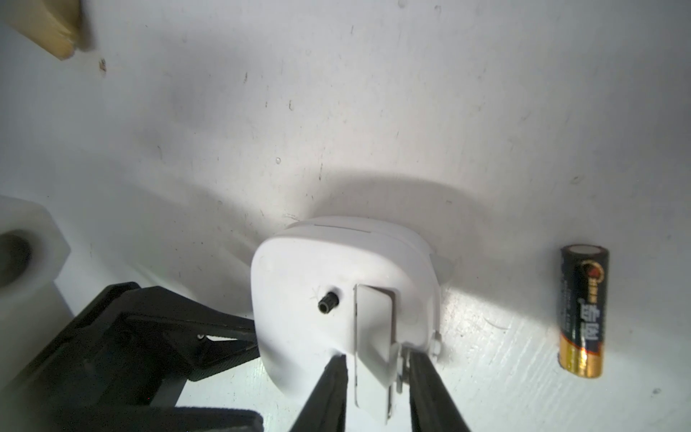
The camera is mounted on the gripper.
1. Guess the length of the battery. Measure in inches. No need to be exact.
2 inches
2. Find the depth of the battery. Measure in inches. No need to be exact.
4 inches
